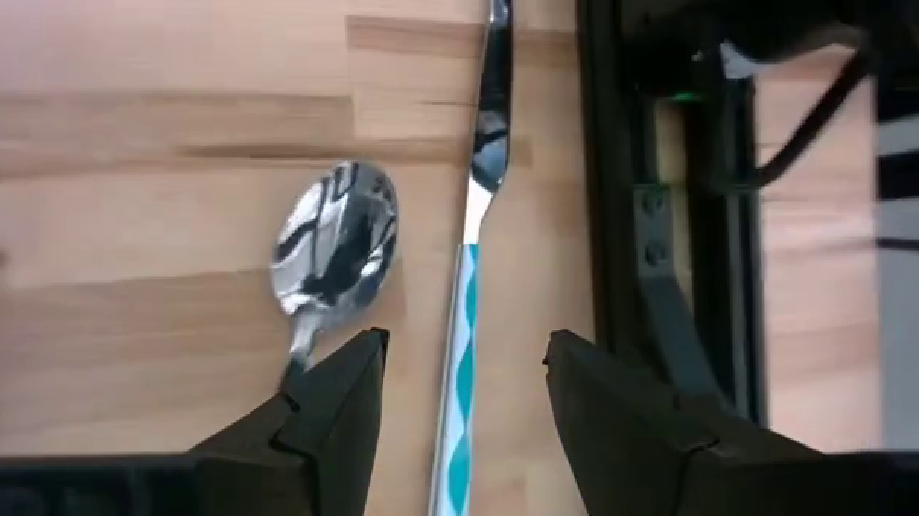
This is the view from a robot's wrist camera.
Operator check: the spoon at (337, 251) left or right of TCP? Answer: left
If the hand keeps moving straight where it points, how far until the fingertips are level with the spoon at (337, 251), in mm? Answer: 69mm
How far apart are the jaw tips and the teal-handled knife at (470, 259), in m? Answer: 0.09m
